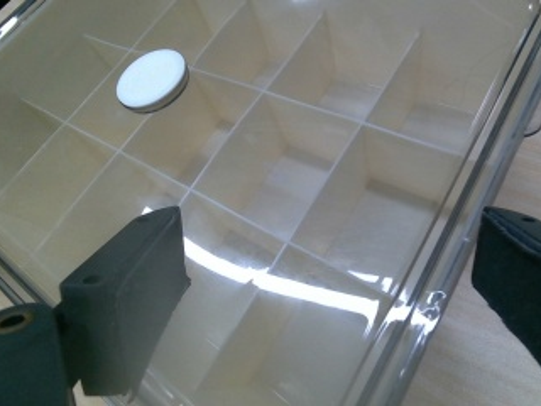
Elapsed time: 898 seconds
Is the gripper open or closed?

Open

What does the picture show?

A gripper is held over a box with a clear lid and many compartments, with a round white disc on the lid.

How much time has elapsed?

898 seconds

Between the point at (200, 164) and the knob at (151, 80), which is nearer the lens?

knob at (151, 80)

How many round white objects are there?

One

